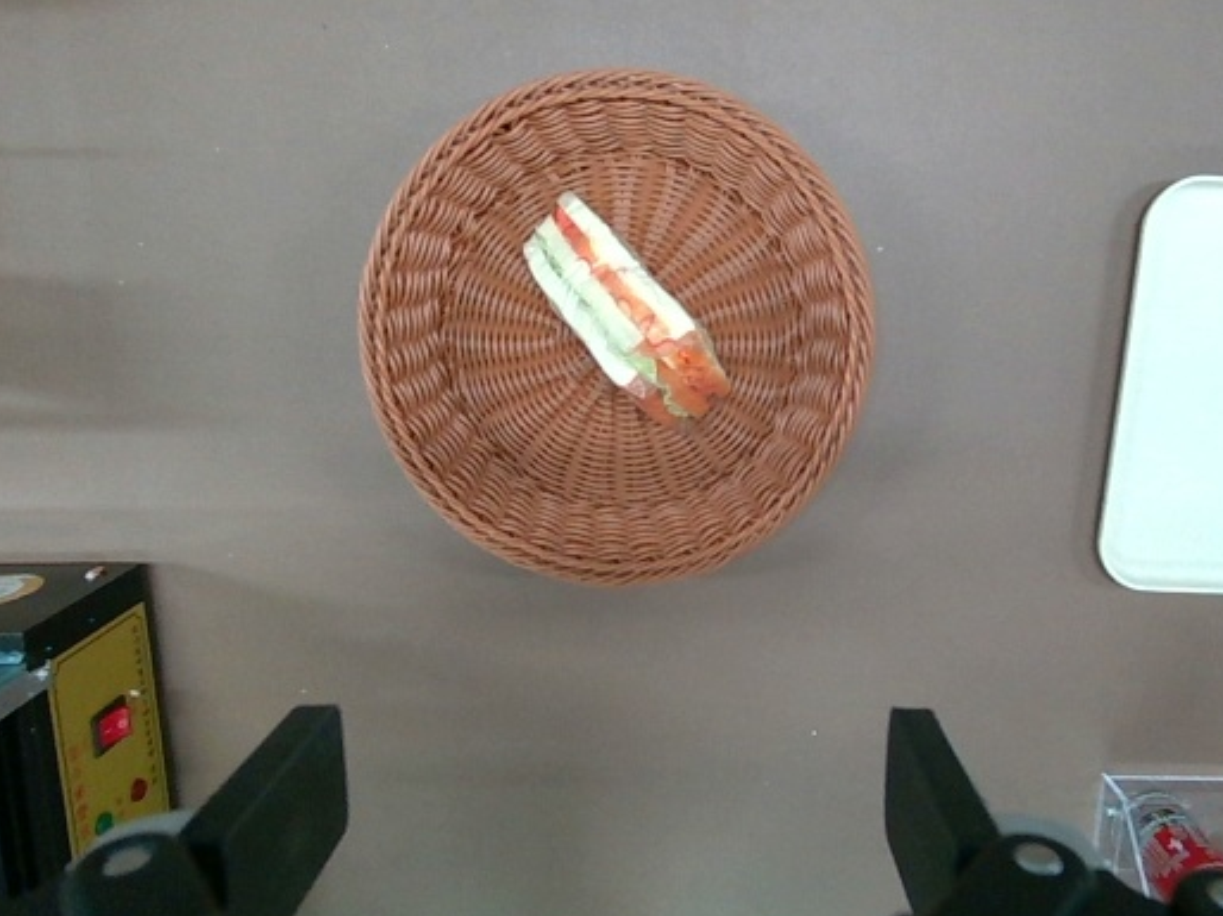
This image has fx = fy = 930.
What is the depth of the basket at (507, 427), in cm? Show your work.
Physical size ≈ 29.0 cm
Opposite edges: (434, 145), (798, 509)
Apparent size = √((798 - 434)² + (509 - 145)²) = 515 px
Distance from the camera = focal length × physical size / apparent size = 930 × 29.0 / 515 = 52.4 cm
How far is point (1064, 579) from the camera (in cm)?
61.0
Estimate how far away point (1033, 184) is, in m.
0.561
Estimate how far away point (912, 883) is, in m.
0.130
